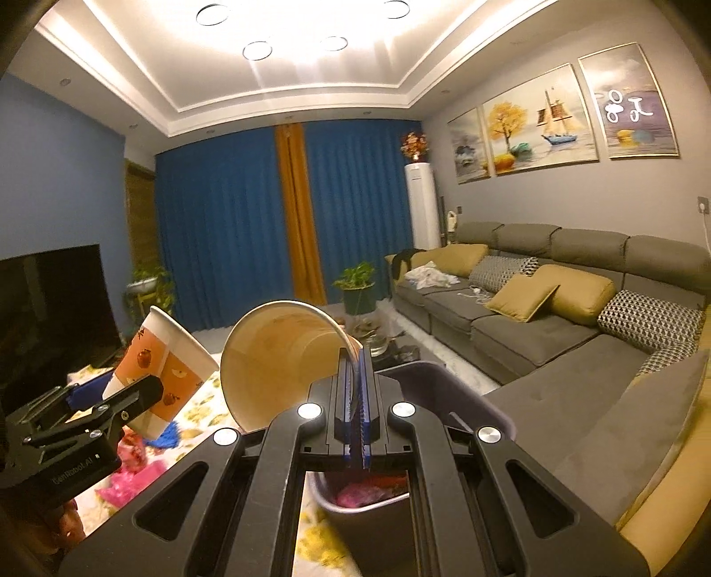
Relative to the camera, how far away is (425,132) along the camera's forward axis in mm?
3322

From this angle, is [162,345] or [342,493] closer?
[162,345]

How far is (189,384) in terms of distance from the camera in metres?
0.153

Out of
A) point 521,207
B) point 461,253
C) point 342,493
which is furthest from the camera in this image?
point 461,253

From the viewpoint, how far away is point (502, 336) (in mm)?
1318

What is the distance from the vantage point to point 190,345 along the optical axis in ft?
0.503

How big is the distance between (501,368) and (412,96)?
307.9cm

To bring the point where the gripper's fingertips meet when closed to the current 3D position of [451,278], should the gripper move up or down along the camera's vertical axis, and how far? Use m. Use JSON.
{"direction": "up", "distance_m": 0.144}

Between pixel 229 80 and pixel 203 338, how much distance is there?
2.867m

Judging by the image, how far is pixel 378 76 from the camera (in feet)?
7.719

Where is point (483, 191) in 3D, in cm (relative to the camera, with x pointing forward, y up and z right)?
(253.7, 104.6, 136.9)

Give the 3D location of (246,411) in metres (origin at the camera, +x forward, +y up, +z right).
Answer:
(0.122, -0.061, -0.054)

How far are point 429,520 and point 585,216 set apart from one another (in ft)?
7.340

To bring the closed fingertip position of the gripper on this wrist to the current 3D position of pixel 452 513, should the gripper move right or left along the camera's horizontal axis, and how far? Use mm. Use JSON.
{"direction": "right", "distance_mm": 19}

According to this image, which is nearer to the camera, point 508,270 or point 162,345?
point 162,345

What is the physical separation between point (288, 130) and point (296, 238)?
1.416 m

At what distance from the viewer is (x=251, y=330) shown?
130 millimetres

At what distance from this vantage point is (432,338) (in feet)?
7.195

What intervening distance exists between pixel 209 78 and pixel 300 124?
4.671ft

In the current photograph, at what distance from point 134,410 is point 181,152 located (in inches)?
149.24

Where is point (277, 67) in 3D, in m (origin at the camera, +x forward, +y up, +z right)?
(1.922, 2.157, -0.735)

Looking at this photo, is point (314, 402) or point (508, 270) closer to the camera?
point (314, 402)

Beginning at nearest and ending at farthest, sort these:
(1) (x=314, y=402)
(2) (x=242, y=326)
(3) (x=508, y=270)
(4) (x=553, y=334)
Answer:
(1) (x=314, y=402) < (2) (x=242, y=326) < (4) (x=553, y=334) < (3) (x=508, y=270)

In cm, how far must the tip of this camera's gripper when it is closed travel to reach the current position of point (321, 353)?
2.3

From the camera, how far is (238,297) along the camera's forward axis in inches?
125.03

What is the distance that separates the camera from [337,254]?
133.18 inches

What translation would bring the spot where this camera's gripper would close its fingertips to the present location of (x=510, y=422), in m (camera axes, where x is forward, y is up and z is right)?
(0.123, -0.115, 0.179)
